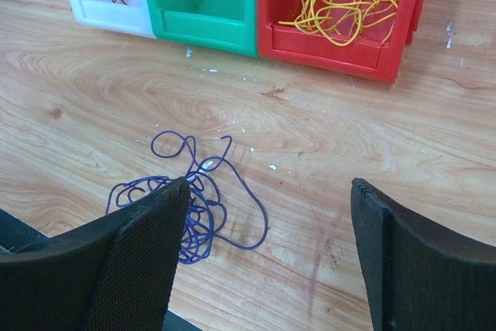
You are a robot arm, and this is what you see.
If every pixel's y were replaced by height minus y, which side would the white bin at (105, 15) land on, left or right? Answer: left
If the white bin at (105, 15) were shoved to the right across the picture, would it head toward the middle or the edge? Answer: the middle
